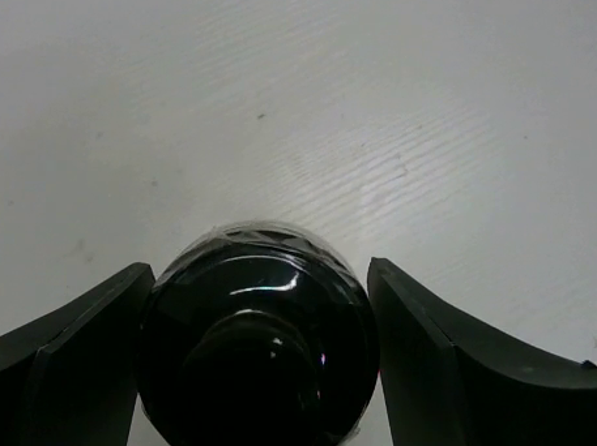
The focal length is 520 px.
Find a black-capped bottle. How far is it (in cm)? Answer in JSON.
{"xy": [259, 355], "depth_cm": 9.4}
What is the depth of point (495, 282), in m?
0.233
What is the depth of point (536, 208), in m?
0.238
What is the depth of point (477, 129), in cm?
24.6
